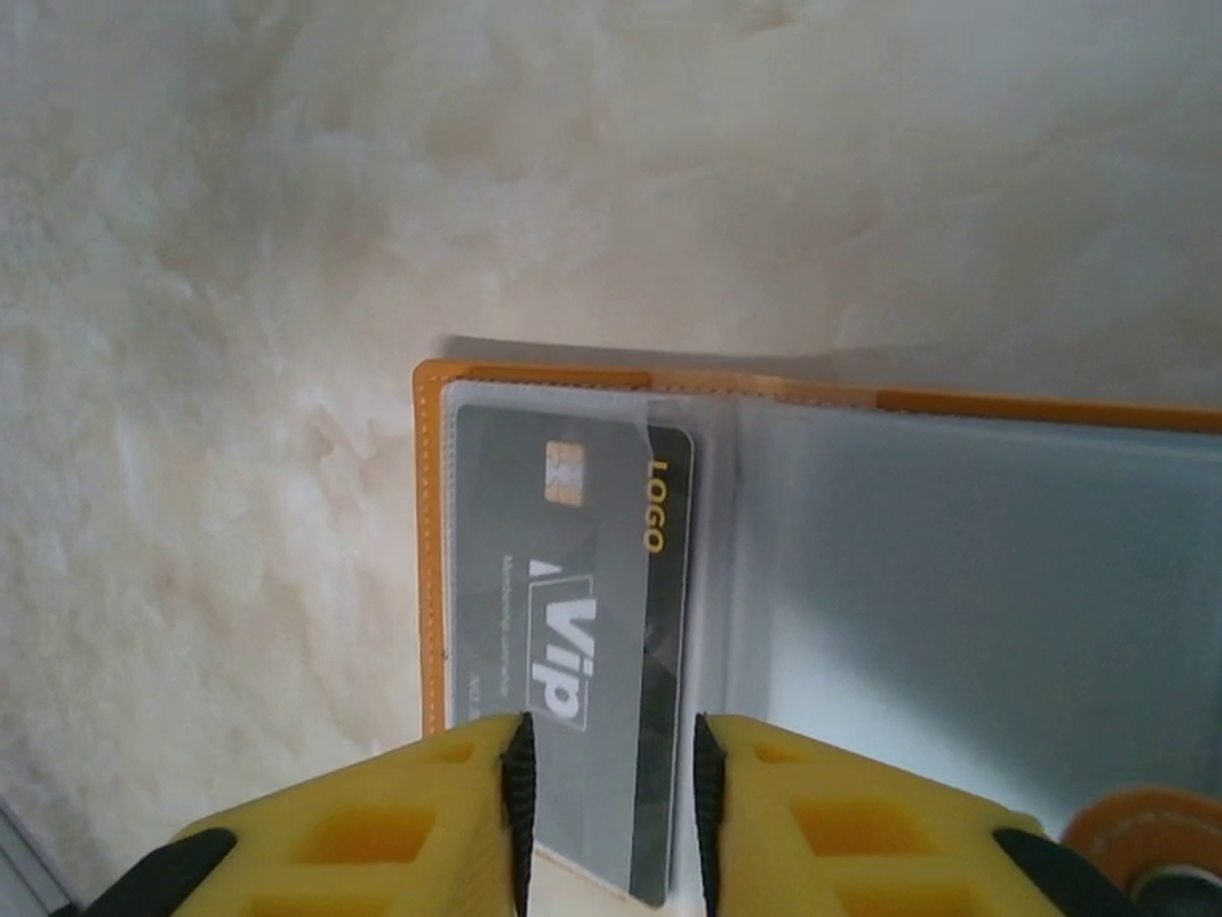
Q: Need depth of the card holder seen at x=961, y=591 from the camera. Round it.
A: 4 inches
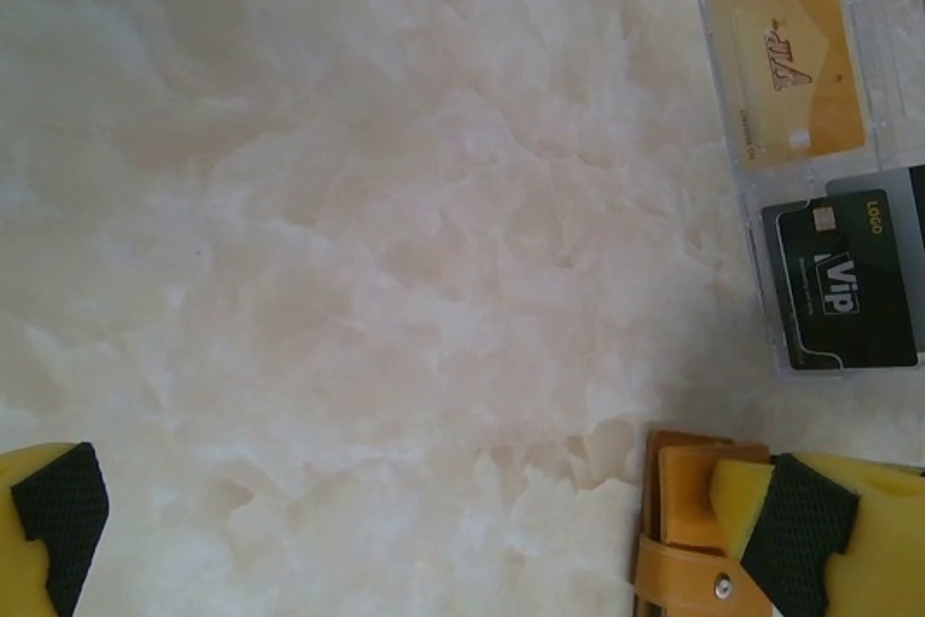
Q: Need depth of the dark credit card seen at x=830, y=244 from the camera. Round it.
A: 13 inches
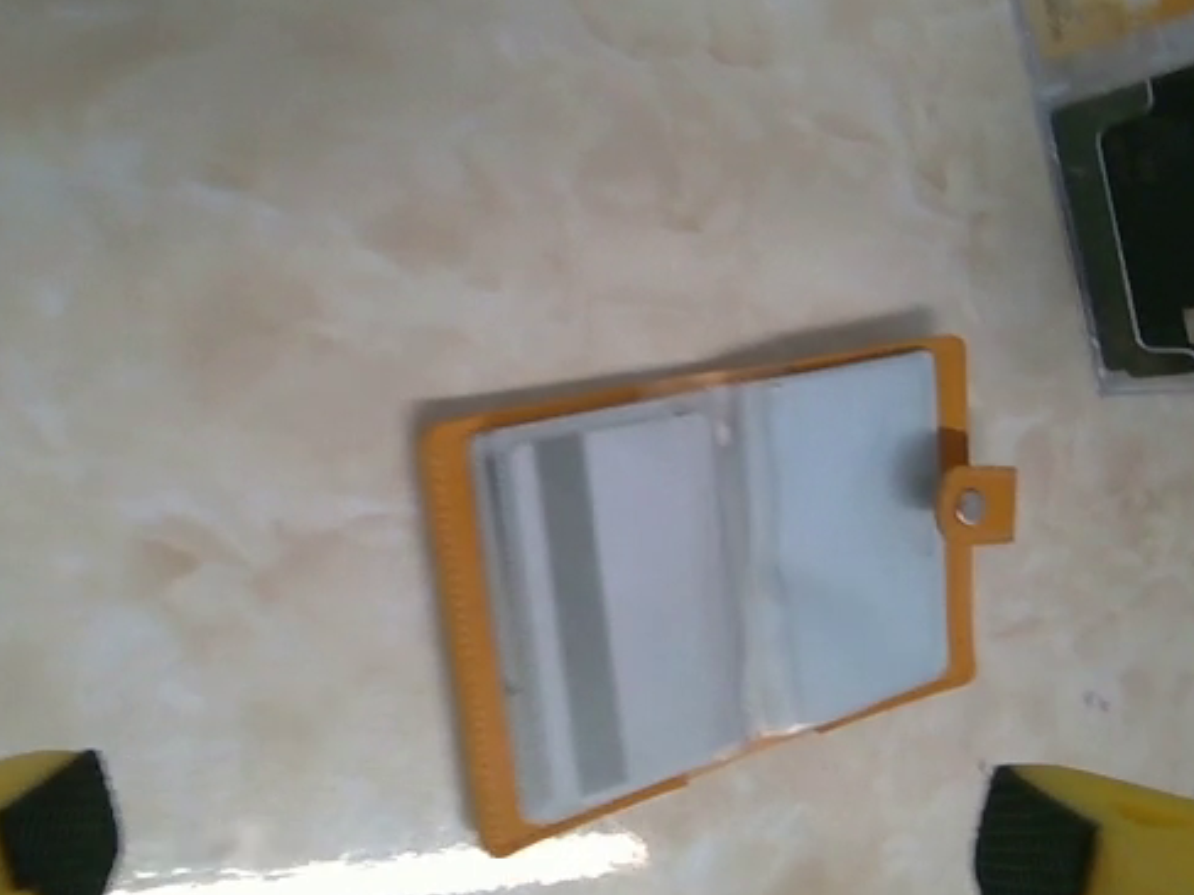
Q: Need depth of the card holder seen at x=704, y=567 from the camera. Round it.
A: 9 inches
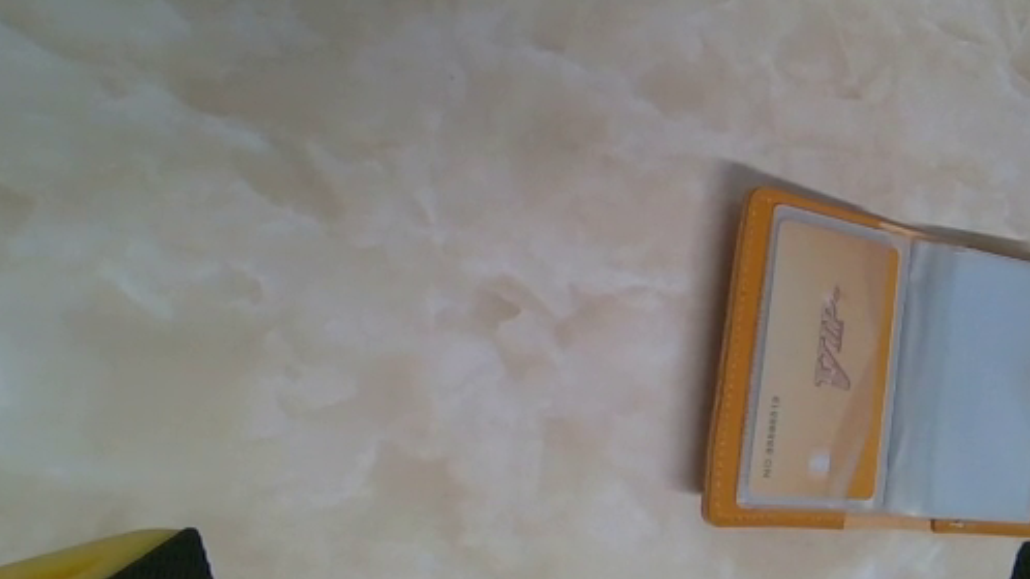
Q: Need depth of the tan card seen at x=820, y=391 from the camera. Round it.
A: 10 inches
